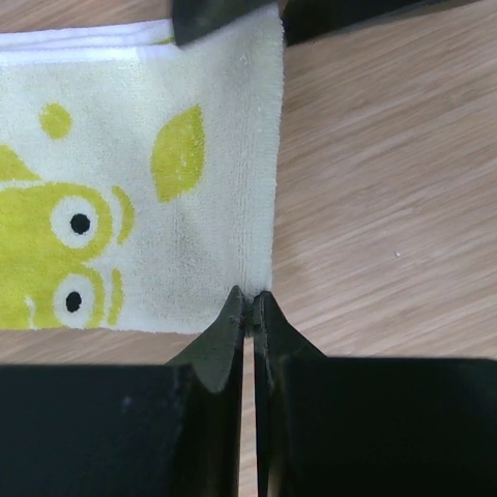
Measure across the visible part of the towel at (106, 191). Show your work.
Physical size ≈ 13.5 cm
Endpoints: (106, 27), (106, 327)
Size in the image = 327 - 27 = 300 px
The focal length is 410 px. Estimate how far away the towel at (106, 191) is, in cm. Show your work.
Depth = focal length × physical size / size in the image = 410 × 13.5 / 300 = 18.4 cm
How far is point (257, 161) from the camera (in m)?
0.15
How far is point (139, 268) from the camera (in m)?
0.18
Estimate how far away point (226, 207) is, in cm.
15.4
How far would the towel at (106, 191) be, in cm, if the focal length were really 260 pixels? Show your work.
Depth = focal length × physical size / size in the image = 260 × 13.5 / 300 = 11.7 cm
